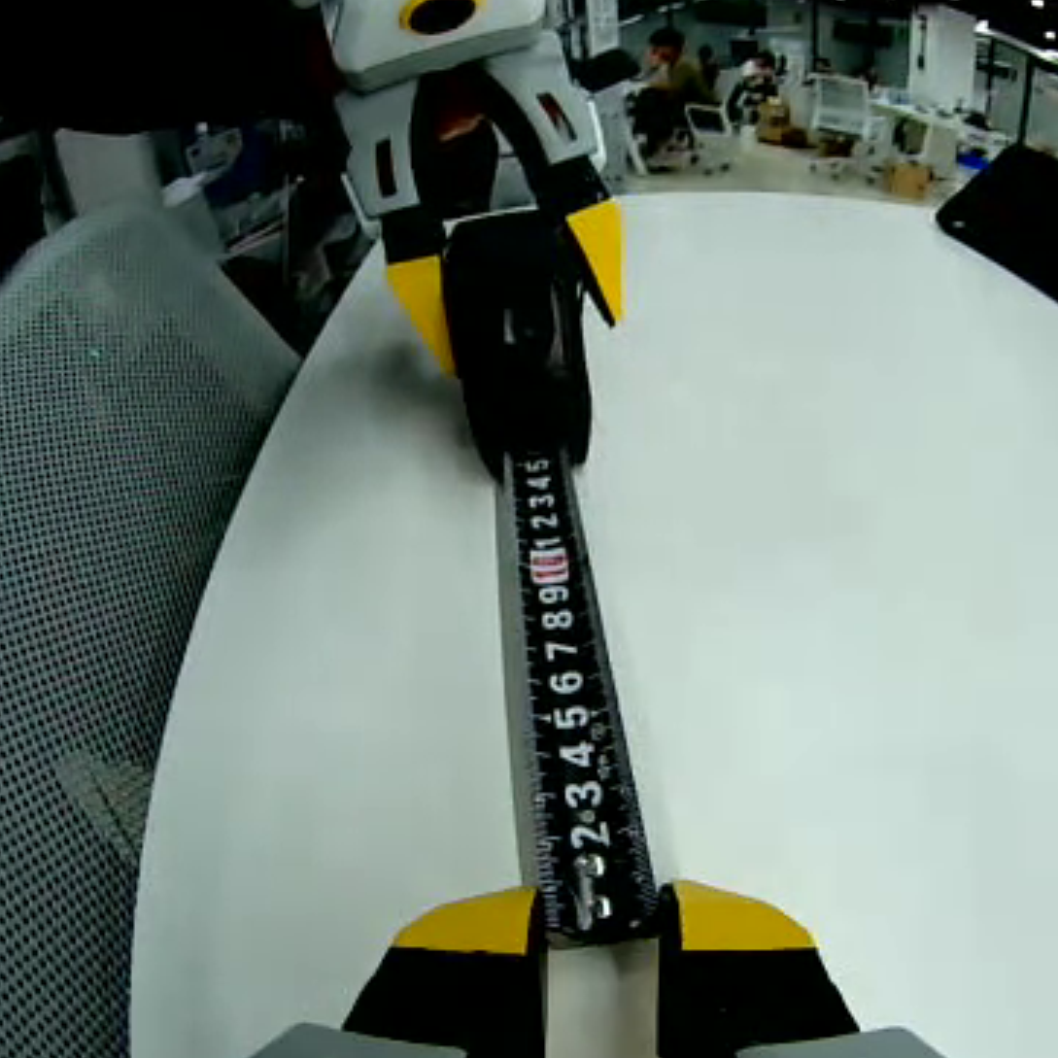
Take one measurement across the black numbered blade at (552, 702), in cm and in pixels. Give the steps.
Physical size: about 2.3 cm
Edge pixels: (521, 709), (612, 690)
Size in pixels = sqrt((612 - 521)^2 + (709 - 690)^2) = 93 px
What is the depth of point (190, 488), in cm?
24.8
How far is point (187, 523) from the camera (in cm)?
24.0
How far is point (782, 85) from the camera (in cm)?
287.5
